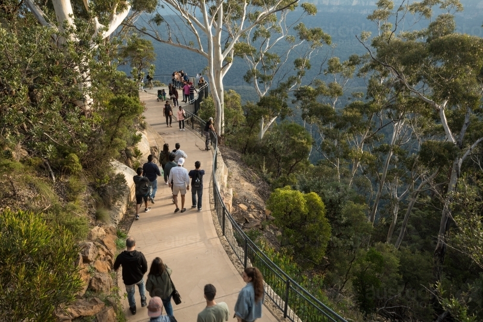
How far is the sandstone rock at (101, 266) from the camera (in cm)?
637.5
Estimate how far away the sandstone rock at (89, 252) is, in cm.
622.3
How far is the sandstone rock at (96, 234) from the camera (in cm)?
712.1
